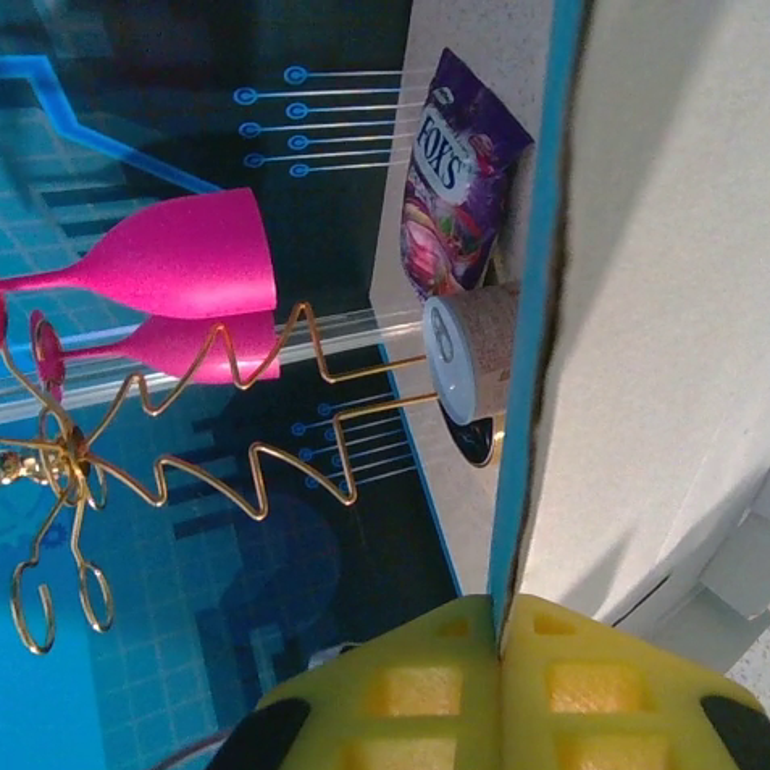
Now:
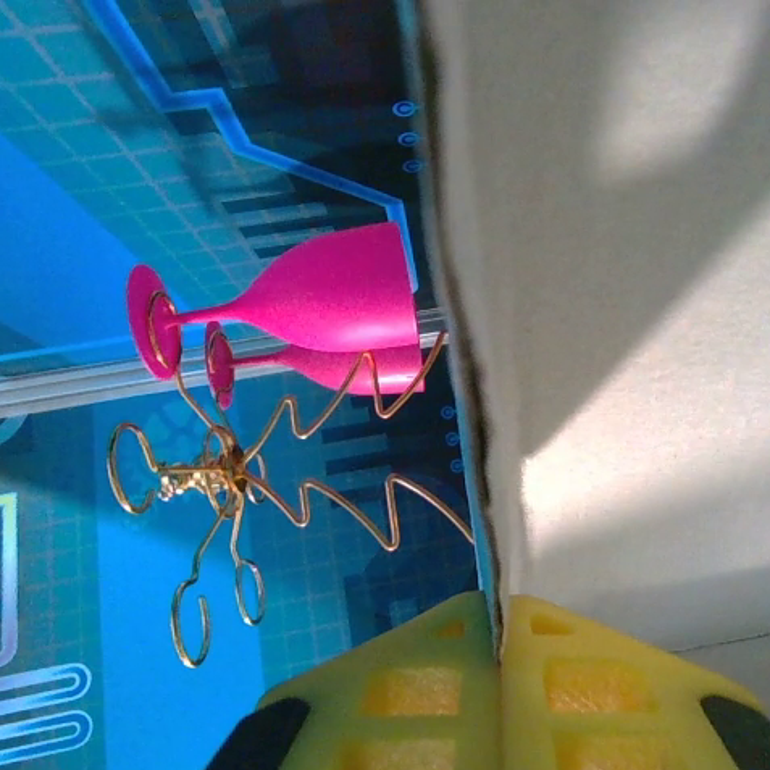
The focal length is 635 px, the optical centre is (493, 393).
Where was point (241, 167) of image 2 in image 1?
[65, 151]
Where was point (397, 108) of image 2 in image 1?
[238, 95]
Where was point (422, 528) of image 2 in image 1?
[279, 548]
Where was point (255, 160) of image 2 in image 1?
[83, 144]
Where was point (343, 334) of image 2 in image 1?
[196, 298]
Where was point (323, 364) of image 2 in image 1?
[171, 346]
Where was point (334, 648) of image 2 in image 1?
[190, 692]
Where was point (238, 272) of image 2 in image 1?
hidden
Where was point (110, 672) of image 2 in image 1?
out of view
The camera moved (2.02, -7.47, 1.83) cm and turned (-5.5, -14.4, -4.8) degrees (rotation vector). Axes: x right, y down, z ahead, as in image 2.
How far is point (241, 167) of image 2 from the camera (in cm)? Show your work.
Match in image 1: (65, 151)
Lens distortion: small
Without the rotation = (65, 151) rotated by (5.5, 14.4, 4.8) degrees = (276, 86)
Disparity in y = 86 - 167 = -81 px
Pixels from centre = 86 - 393 = -307 px
Depth = (focal length * move down - pixels from centre * move ahead) / disparity = (635 * (-7.47) - (-307) * 1.83) / (-81) = (-4743.45 - (-561.81)) / (-81) = -4181.64 / (-81) = 51.6 cm
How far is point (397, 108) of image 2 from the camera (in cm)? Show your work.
Match in image 1: (238, 95)
Lens distortion: small
Without the rotation = (238, 95) rotated by (5.5, 14.4, 4.8) degrees = (429, 24)
Disparity in y = 24 - 108 = -84 px
Pixels from centre = 24 - 393 = -369 px
Depth = (focal length * move down - pixels from centre * move ahead) / disparity = (635 * (-7.47) - (-369) * 1.83) / (-84) = (-4743.45 - (-675.27)) / (-84) = -4068.18 / (-84) = 48.4 cm
